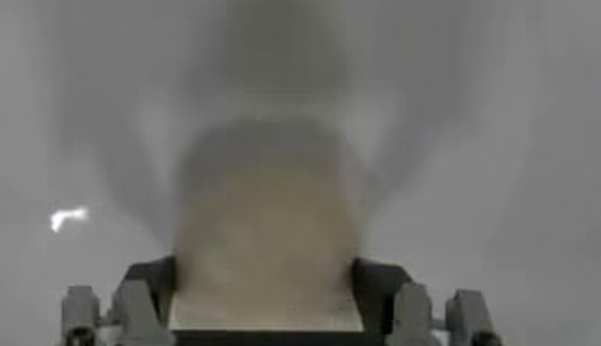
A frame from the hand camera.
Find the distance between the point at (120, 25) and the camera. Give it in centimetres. 22.0
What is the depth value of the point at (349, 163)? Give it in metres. 0.245
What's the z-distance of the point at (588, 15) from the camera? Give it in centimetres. 24.6
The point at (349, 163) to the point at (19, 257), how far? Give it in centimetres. 13.1
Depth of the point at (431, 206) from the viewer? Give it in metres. 0.253
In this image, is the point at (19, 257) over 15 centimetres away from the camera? yes
